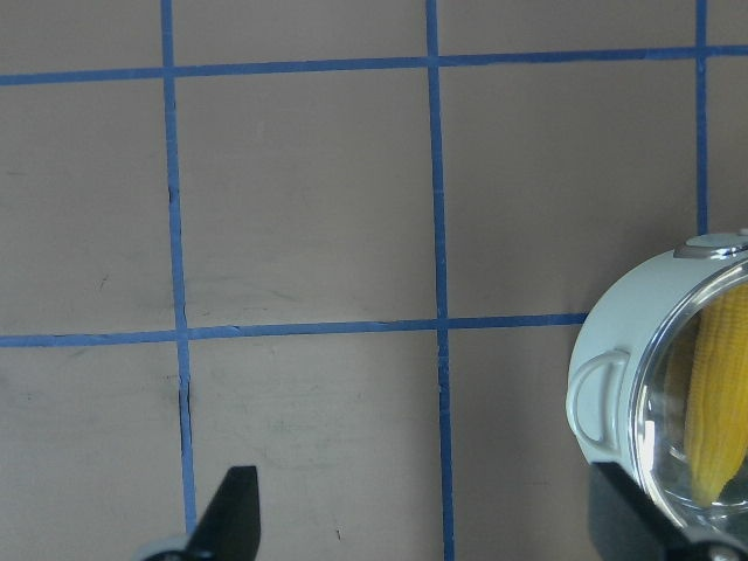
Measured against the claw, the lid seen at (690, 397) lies right.
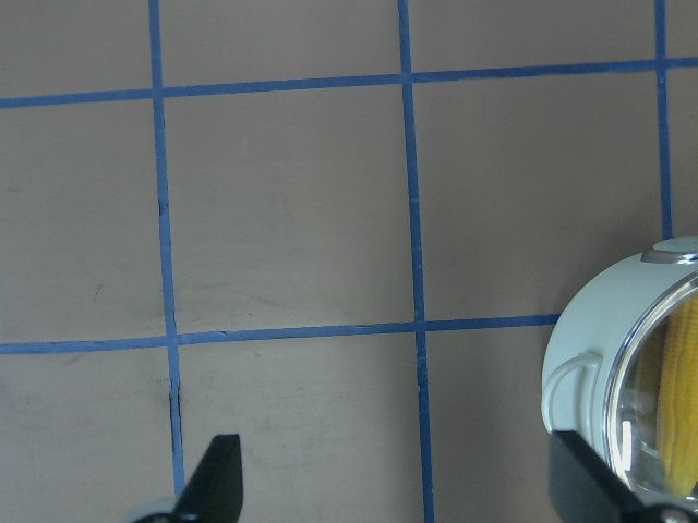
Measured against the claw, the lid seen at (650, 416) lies right.
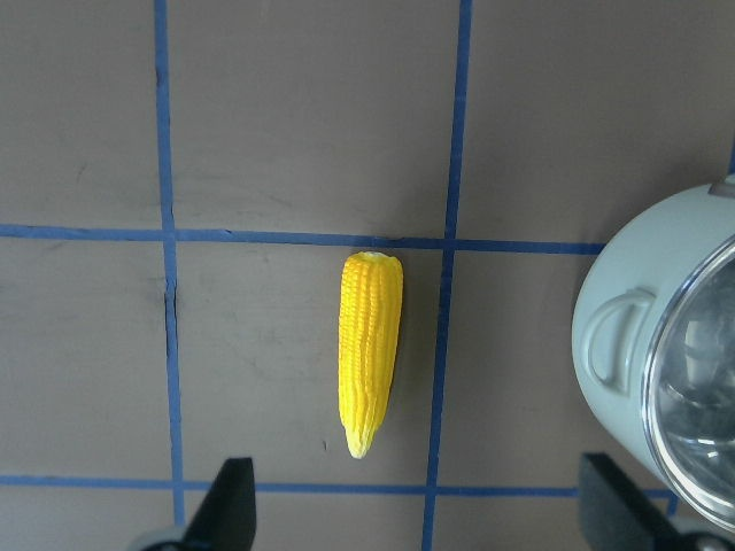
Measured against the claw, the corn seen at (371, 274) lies left.
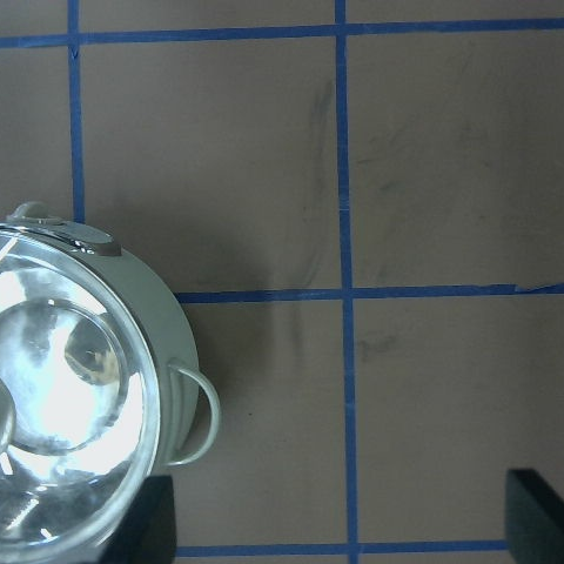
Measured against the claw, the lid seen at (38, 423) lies left.
